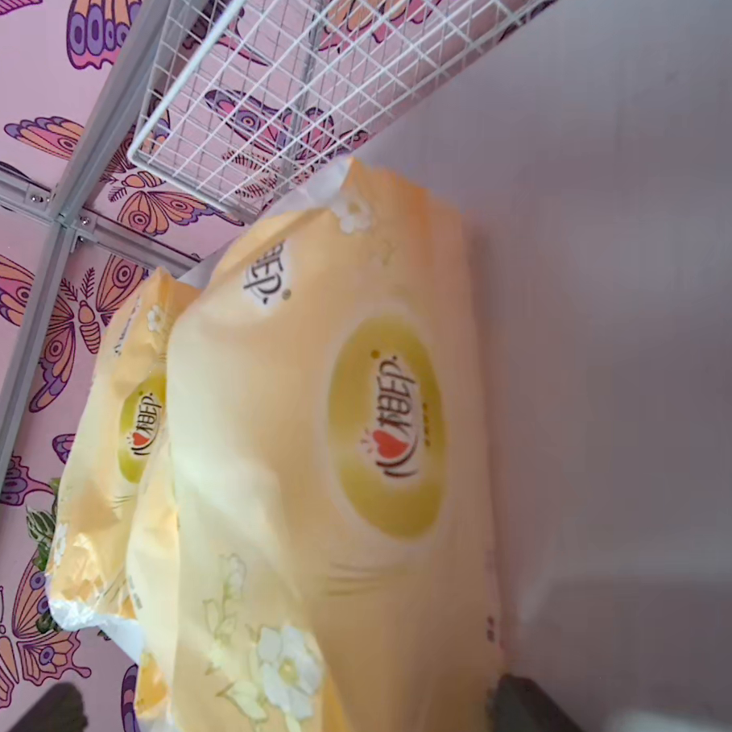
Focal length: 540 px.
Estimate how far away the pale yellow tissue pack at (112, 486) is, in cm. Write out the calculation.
True size ≈ 12.8 cm
Opposite edges: (91, 626), (145, 278)
Apparent size = √((145 - 91)² + (626 - 278)²) = 352 px
Depth = focal length · true size / apparent size = 540 · 12.8 / 352 = 19.6 cm
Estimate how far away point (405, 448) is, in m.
0.11
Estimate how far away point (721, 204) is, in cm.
9.5
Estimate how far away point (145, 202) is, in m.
0.71
